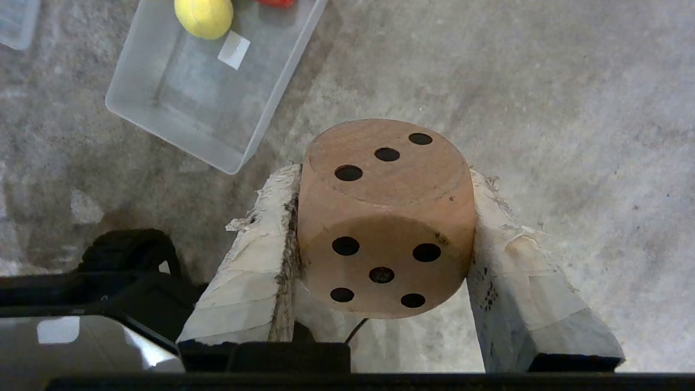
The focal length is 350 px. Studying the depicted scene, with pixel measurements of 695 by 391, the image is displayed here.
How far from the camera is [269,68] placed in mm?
483

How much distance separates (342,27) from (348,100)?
0.307 ft

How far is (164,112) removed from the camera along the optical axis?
1.642ft

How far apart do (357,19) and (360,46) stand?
0.114ft

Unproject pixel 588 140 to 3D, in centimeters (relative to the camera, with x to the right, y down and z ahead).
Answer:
(33.2, -8.1, 47.9)

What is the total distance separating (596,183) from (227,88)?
1.770ft

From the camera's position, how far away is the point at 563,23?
448mm

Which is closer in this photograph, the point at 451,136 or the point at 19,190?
the point at 451,136

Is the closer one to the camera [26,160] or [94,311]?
[94,311]

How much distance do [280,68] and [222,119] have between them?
4.36 inches

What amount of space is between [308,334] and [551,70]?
0.522 metres

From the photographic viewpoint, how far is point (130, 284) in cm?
34.1

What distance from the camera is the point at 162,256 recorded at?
0.493 m

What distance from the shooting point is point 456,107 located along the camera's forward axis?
18.77 inches

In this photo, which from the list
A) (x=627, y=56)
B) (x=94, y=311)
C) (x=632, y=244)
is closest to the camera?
(x=94, y=311)

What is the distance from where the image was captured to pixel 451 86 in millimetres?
472

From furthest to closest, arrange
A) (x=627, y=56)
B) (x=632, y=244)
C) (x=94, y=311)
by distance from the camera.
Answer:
(x=632, y=244) → (x=627, y=56) → (x=94, y=311)

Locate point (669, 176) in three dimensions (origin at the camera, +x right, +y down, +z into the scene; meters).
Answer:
(0.451, -0.033, 0.487)

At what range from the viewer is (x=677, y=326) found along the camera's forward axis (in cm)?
53.8

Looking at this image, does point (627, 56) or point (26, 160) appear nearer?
point (627, 56)

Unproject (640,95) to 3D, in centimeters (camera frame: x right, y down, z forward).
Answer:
(39.1, -13.9, 46.3)

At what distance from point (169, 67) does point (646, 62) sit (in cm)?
64.4

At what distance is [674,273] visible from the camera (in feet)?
1.705
